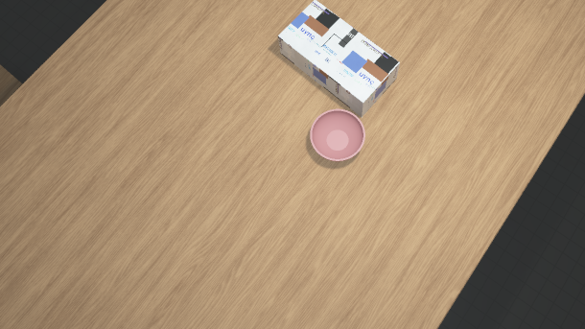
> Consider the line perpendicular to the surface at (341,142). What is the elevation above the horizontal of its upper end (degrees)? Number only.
89
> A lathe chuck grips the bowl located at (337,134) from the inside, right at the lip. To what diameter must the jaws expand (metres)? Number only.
0.101
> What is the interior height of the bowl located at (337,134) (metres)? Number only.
0.033
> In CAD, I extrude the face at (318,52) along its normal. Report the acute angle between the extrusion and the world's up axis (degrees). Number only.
0
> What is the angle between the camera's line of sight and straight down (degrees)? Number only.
17
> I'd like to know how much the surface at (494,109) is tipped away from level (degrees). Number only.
0
